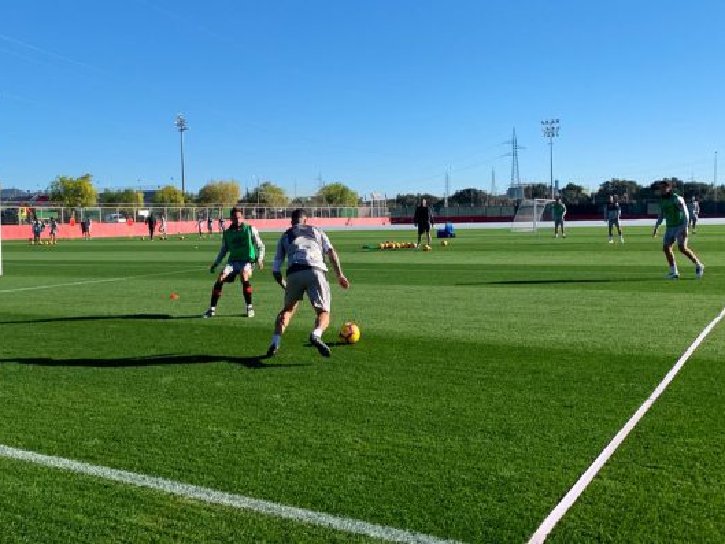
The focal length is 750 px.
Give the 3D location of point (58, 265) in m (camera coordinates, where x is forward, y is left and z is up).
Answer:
(24.47, 10.19, 0.23)

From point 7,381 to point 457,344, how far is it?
15.8 feet

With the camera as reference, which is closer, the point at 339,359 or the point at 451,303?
the point at 339,359

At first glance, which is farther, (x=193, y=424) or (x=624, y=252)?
(x=624, y=252)

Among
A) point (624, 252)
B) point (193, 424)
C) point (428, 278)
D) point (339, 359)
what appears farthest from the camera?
point (624, 252)

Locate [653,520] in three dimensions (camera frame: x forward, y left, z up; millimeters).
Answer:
(3865, -1451, -1244)

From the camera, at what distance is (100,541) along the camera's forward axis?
3.58 meters

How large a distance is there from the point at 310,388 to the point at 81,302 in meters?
8.42

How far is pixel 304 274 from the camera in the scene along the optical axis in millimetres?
7930

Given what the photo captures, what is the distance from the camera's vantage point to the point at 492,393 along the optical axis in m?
6.39

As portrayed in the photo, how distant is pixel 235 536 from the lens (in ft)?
12.0

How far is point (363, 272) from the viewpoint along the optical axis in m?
19.5

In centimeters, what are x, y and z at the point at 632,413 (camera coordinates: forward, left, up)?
(579, -202, -106)

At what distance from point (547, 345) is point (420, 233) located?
20940 millimetres

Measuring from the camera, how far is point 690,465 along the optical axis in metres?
4.64

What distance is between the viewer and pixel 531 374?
7.10 metres

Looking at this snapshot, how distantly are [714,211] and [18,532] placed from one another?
3400 inches

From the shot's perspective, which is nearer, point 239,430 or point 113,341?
point 239,430

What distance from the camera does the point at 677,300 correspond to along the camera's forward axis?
40.8 feet

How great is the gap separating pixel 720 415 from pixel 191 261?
71.2ft

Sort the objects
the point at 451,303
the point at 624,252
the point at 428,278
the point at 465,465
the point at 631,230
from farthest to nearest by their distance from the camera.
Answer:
the point at 631,230 → the point at 624,252 → the point at 428,278 → the point at 451,303 → the point at 465,465

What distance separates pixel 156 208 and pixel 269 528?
5550 cm

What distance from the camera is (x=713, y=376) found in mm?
6996
